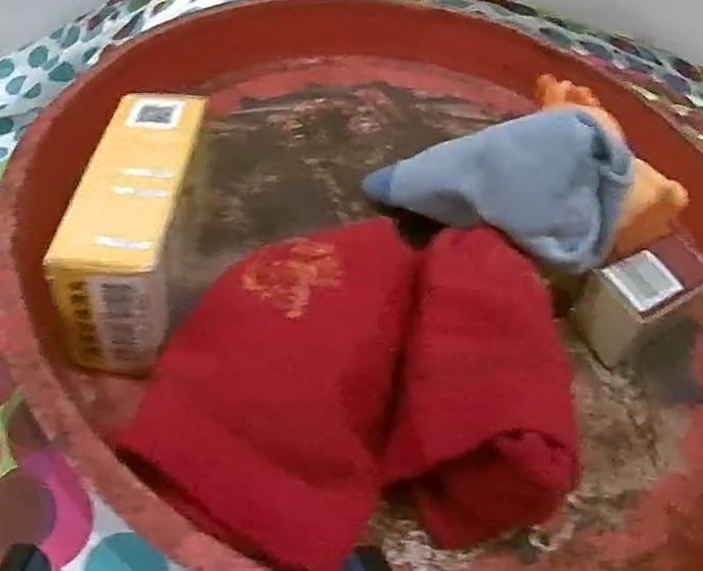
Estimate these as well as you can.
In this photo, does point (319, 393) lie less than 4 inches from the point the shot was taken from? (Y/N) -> N.
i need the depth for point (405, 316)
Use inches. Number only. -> 6.6
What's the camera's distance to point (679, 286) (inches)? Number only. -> 8.6
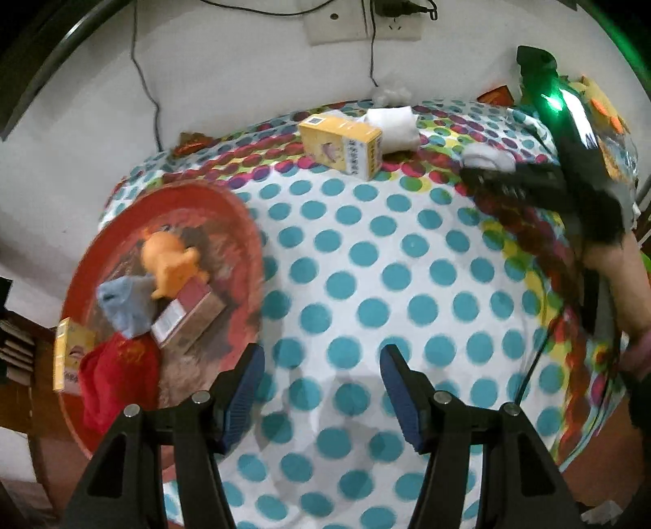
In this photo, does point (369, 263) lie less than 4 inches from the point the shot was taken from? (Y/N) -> N.
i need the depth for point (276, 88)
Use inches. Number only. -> 11.5
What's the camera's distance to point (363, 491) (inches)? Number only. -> 4.8
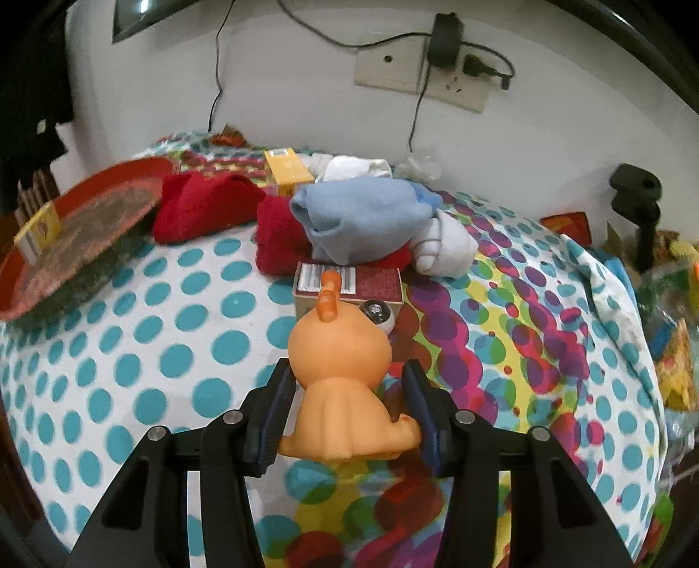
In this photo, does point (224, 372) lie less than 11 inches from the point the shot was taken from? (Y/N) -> Y.
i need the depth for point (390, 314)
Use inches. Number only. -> 5.4
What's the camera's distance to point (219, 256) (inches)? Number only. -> 7.9
